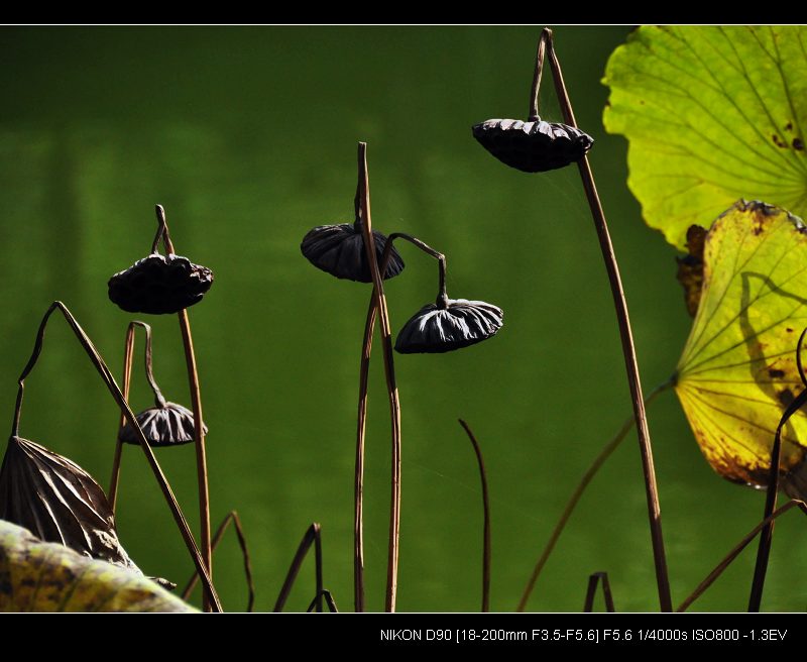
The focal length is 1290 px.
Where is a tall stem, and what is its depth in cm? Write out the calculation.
Pixel: (625, 339)
Endpoints: (545, 28), (670, 610)
Span in pixels = √((670 − 545)² + (610 − 28)²) = 595 px
Actual span ≈ 53.6 cm
Distance from the camera = focal length × actual span / span in pixels = 1290 × 53.6 / 595 = 116.2 cm
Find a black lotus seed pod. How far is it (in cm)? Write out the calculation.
Pixel: (533, 143)
Endpoints: (473, 136), (590, 148)
Span in pixels = √((590 − 473)² + (148 − 136)²) = 118 px
Actual span ≈ 9.7 cm
Distance from the camera = focal length × actual span / span in pixels = 1290 × 9.7 / 118 = 106.0 cm
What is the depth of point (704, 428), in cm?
134.9
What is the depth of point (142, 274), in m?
1.055
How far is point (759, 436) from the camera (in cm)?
130.4
